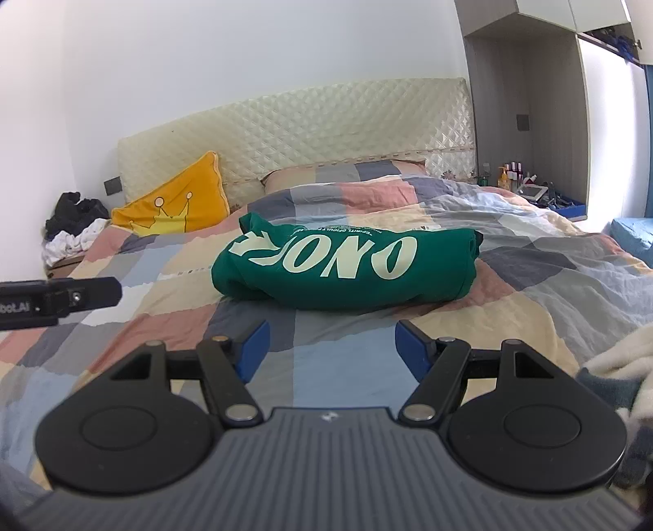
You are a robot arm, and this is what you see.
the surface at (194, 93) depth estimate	122.1 cm
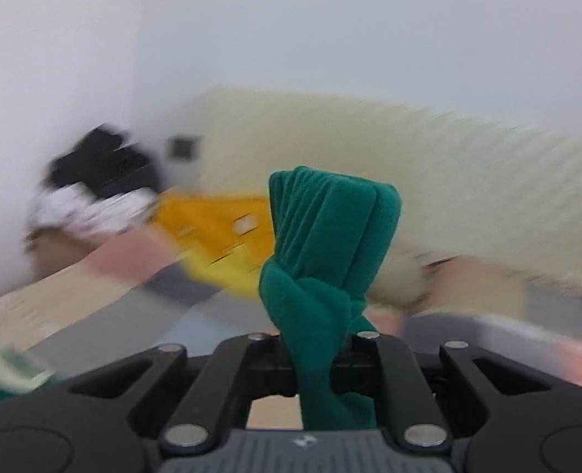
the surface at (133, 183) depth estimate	136.1 cm
